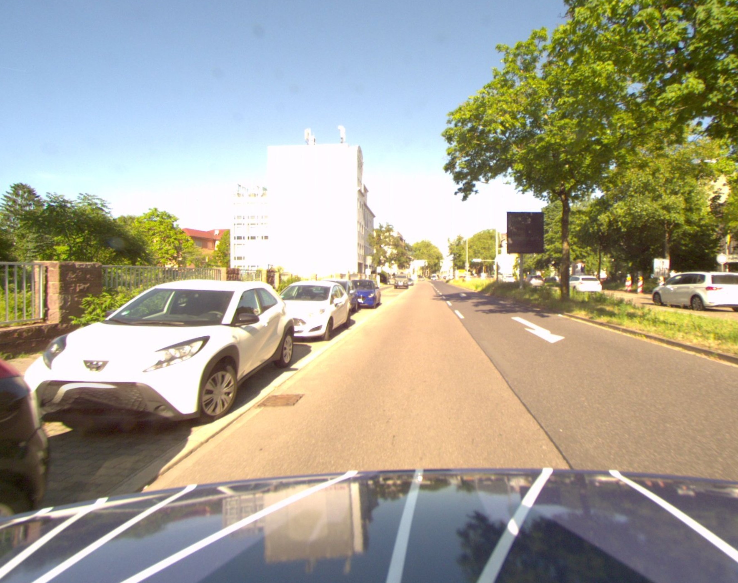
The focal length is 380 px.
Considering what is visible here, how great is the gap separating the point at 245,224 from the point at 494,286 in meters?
54.1

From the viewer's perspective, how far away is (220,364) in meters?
4.61

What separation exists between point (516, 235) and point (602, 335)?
15702mm

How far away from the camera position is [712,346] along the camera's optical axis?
6083 mm

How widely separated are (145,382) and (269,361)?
7.35ft

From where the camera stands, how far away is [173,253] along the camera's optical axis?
67891 millimetres

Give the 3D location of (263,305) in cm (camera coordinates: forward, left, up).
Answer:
(633, 161, -21)

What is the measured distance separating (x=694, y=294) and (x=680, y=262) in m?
34.1

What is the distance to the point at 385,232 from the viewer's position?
217 ft

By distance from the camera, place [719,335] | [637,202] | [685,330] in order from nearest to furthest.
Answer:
[719,335] → [685,330] → [637,202]

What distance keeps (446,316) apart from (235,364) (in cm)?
1102

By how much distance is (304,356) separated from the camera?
337 inches

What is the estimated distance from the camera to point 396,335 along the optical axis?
11.1 meters

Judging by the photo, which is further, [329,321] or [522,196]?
[522,196]

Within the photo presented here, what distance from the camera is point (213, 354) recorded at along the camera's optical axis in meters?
4.60

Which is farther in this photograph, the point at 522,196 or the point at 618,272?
the point at 618,272

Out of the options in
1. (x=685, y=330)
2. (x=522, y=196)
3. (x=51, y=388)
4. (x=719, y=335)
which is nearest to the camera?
(x=51, y=388)

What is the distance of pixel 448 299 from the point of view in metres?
24.7

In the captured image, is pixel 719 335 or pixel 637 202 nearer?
pixel 719 335

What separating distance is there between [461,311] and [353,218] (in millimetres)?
45857

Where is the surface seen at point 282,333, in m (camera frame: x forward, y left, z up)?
(6.79, 1.41, -0.71)

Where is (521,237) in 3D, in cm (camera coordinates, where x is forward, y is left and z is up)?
(2329, -998, 349)

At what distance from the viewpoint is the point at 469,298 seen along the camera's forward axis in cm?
2472
